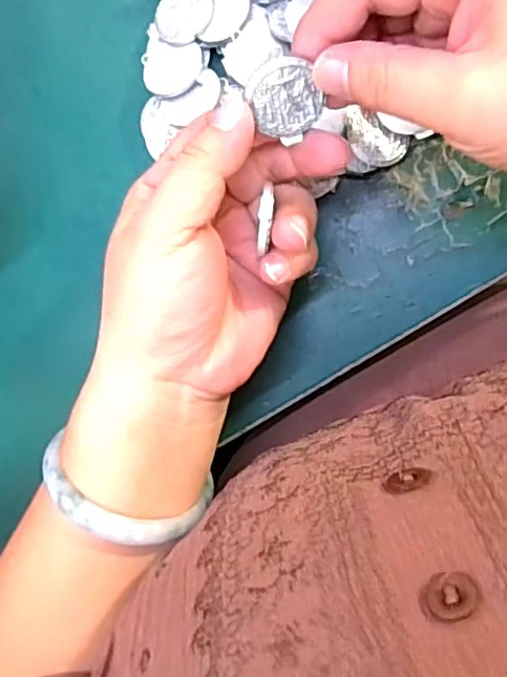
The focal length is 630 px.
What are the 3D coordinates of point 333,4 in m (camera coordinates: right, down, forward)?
(0.026, -0.110, 0.199)

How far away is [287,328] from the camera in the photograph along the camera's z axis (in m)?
0.29

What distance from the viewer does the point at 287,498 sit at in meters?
0.21

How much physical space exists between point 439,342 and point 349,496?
0.468ft

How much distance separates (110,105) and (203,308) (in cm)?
14.2

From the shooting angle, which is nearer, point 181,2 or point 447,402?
point 447,402

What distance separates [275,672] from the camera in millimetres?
160

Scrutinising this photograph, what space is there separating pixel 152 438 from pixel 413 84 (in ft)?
0.49

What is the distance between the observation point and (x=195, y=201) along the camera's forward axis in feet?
0.69

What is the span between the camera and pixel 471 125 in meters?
0.18

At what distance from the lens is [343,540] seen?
0.592 feet

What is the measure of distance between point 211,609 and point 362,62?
172 mm

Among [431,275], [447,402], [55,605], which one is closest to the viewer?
[447,402]

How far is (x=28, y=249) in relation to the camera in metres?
0.32

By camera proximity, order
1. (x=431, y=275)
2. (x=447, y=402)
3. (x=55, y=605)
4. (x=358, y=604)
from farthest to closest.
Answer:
(x=431, y=275) > (x=55, y=605) > (x=447, y=402) > (x=358, y=604)

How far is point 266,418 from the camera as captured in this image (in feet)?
0.99

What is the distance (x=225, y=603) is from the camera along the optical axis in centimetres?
18.6

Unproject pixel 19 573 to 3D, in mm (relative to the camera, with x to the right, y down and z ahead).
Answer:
(-89, 90, 255)

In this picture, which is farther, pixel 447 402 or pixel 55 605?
pixel 55 605

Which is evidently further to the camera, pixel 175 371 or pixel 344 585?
pixel 175 371

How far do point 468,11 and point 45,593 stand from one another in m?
0.25

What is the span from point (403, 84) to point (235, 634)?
0.17 meters

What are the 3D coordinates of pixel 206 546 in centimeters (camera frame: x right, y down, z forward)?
(-1.5, 6.7, 21.1)
